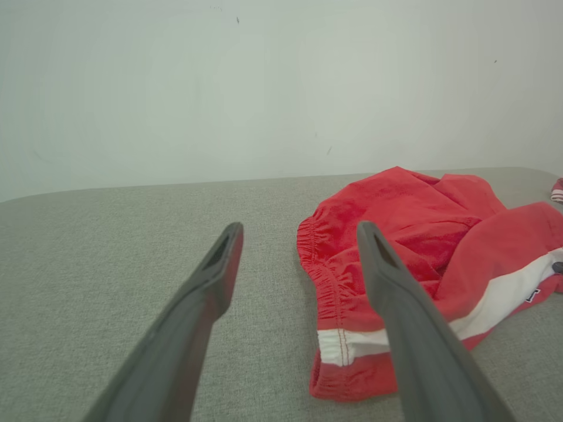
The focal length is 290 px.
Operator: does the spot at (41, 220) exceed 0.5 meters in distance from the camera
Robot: no
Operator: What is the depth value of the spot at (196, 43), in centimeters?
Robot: The spot at (196, 43) has a depth from the camera of 53.0 centimeters.
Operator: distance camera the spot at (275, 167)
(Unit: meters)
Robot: Along the camera's viewing axis, the spot at (275, 167) is 0.658 meters out.
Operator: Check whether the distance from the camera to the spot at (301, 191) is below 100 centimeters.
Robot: yes
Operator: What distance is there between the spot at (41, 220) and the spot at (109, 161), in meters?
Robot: In the real scene, the spot at (41, 220) and the spot at (109, 161) are separated by 0.262 meters, point to point.
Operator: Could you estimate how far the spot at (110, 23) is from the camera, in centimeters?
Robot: The spot at (110, 23) has a depth from the camera of 50.0 centimeters.
